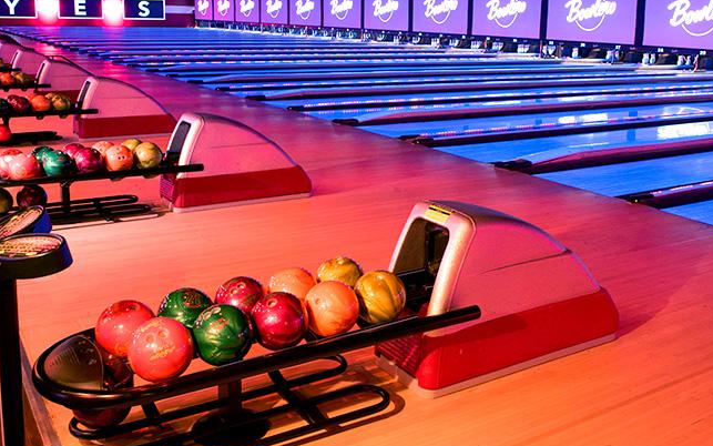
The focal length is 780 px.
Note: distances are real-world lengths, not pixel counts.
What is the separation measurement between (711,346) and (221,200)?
198cm

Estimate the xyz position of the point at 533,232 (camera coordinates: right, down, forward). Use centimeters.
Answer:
(43, 2, 188)

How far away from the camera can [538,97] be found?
7.86 metres

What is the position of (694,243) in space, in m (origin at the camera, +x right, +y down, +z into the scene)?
(1.25, 0.08, 2.84)

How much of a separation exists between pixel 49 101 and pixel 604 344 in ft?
11.3

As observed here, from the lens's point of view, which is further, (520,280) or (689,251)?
(689,251)

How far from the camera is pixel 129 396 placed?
1.36 metres

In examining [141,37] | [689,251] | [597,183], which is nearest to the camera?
[689,251]

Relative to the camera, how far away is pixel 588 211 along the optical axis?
3.30 metres

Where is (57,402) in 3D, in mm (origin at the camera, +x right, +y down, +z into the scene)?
(-494, 295, 1351)

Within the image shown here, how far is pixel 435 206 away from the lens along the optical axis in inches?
75.1

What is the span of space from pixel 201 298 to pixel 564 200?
2.25 meters

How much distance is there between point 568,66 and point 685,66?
1.80 m

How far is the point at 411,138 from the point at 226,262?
275cm

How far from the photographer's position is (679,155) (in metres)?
5.09

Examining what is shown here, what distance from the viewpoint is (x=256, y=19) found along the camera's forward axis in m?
23.0

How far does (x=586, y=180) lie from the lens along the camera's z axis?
439 cm

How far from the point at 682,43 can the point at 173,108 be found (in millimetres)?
8699

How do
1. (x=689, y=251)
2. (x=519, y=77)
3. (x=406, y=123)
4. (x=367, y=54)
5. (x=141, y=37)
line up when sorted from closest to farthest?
(x=689, y=251) < (x=406, y=123) < (x=519, y=77) < (x=367, y=54) < (x=141, y=37)

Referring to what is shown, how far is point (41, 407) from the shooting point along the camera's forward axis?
173 centimetres

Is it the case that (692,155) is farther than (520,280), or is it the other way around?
(692,155)

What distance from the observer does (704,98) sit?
783cm
